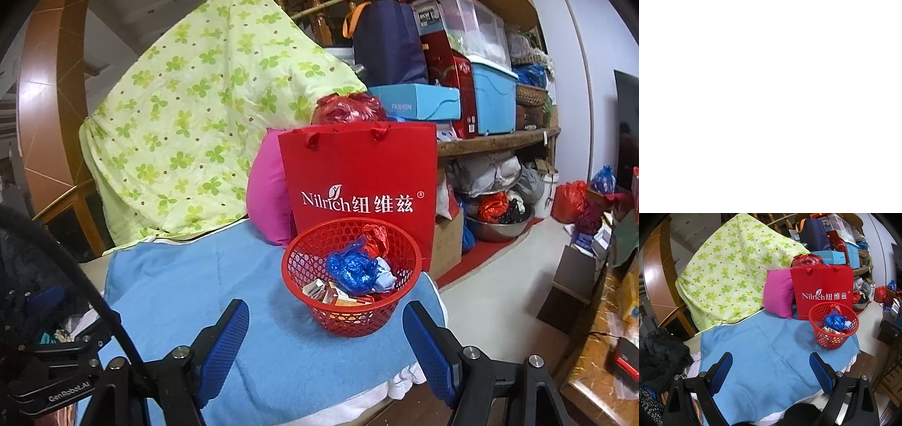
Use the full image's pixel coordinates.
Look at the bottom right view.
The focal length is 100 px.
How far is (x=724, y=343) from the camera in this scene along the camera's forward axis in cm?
71.1

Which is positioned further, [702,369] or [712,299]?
[712,299]

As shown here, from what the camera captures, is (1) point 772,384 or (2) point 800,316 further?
(2) point 800,316

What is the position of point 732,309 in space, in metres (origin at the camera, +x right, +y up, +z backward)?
(-0.407, 0.170, -1.017)

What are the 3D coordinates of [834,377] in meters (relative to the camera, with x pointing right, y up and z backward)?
(0.054, -0.044, -0.064)

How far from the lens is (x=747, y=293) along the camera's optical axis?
1.092 meters

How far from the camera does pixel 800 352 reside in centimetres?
44.2

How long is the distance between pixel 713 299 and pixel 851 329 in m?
1.237

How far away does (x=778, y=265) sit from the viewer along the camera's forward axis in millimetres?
767

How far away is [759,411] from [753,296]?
3.461ft

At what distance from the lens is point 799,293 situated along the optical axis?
52.4cm

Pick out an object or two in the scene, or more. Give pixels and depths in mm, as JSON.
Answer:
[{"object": "blue towel", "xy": [767, 360], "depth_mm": 460}, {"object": "red basket", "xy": [834, 326], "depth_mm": 356}]

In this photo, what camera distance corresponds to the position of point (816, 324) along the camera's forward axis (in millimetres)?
495

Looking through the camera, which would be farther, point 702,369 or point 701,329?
point 701,329

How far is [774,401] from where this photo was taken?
0.298 meters

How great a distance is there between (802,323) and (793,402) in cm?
46.2

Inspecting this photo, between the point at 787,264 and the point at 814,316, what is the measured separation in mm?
514

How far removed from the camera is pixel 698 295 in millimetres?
911
